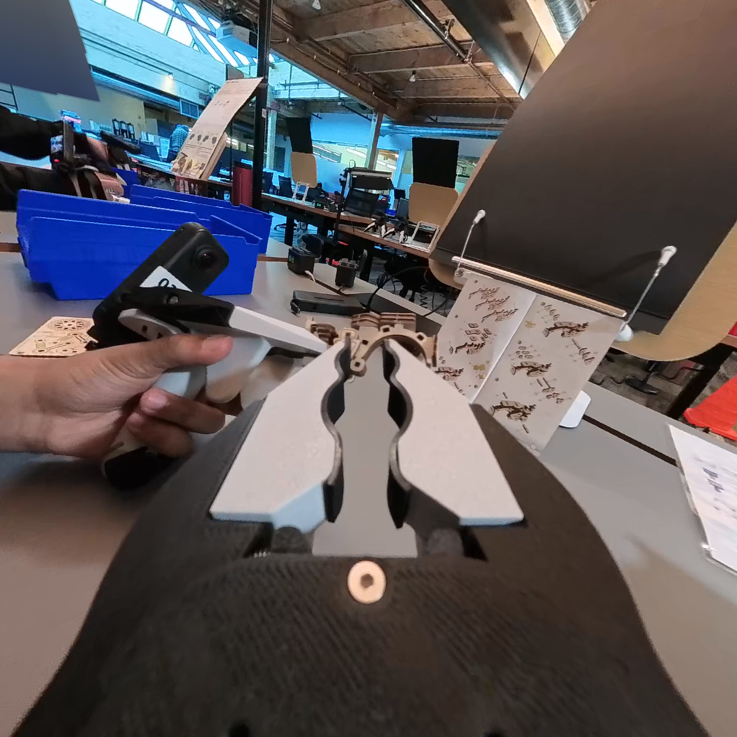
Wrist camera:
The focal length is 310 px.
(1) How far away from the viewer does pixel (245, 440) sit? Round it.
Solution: The depth is 0.08 meters.
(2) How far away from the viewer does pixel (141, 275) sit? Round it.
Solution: The depth is 0.24 meters.
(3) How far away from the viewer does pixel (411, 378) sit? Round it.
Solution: The depth is 0.10 meters.
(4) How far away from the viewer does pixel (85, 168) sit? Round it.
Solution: The depth is 0.72 meters.
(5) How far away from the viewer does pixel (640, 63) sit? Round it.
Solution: The depth is 0.38 meters.
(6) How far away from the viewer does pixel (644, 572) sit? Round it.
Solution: The depth is 0.23 meters.
